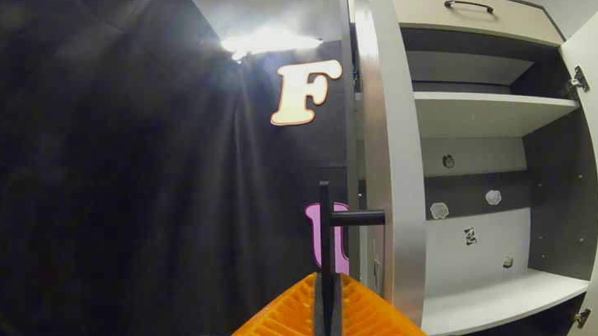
Do you think point <204, 275> or point <150, 256> is closer to the camera? Point <150, 256>
Do you think point <465, 308> or point <284, 138> is closer to the camera? Point <465, 308>
Do you think point <246, 58> or point <430, 311> is closer to the camera? Point <430, 311>
What distance separates point <209, 124> from the camera, in cm? 80.2 cm
Estimate the true distance between point <204, 275> and point <465, 308>. Report lengths in cm. 69.2 cm
